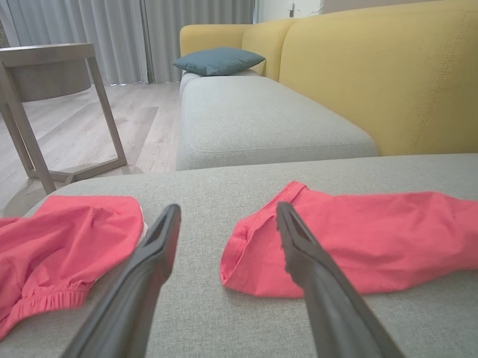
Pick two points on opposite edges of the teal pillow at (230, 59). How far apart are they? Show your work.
Actual size ≈ 63.0 cm
Edges: (175, 66), (262, 56)
Apparent size = √((262 − 175)² + (66 − 56)²) = 88 px
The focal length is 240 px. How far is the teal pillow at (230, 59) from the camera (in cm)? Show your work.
Distance = focal length × actual size / apparent size = 240 × 63.0 / 88 = 171.8 cm
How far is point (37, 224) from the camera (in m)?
0.244
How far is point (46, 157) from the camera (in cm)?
136.8
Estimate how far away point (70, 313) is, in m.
0.214
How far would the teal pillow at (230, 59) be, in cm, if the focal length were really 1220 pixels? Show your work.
Distance = focal length × actual size / apparent size = 1220 × 63.0 / 88 = 873.4 cm
